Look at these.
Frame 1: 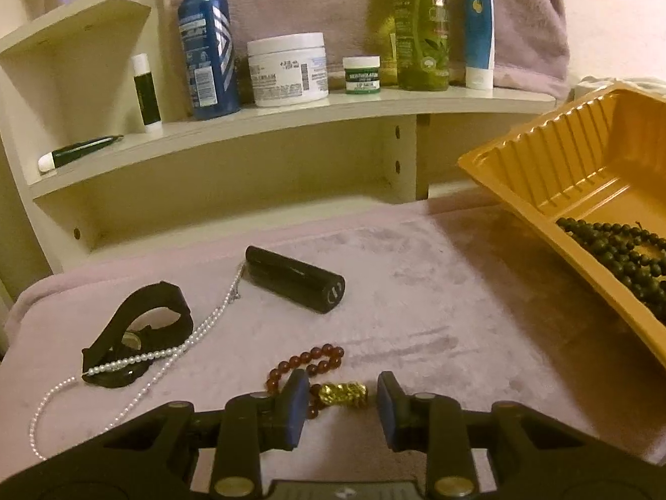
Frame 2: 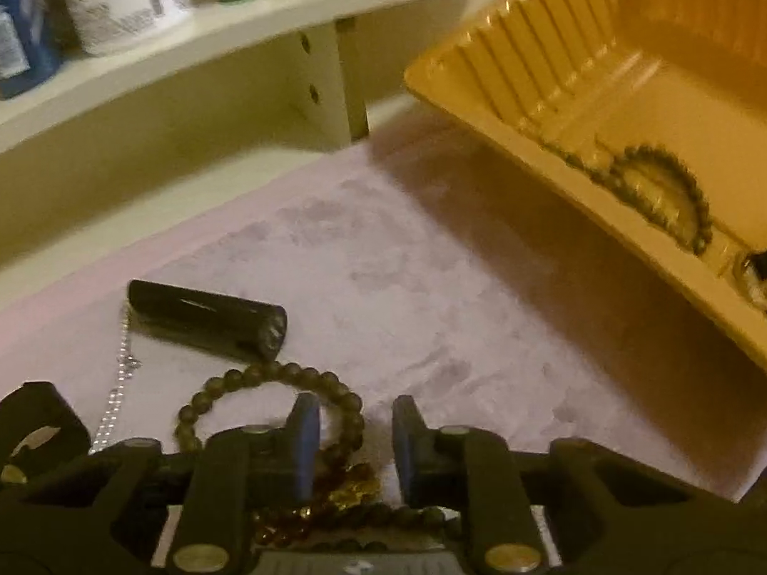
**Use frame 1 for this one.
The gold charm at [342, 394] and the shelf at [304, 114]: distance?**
~187 millimeters

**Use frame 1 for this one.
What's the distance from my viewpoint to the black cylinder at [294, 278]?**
~217 millimeters

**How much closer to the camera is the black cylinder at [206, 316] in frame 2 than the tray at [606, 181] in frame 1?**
61 millimeters

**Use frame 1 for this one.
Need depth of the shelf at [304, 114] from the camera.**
~244 millimeters

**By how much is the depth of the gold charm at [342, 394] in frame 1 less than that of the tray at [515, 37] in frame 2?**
103 millimeters

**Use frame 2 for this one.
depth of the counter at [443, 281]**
~217 millimeters

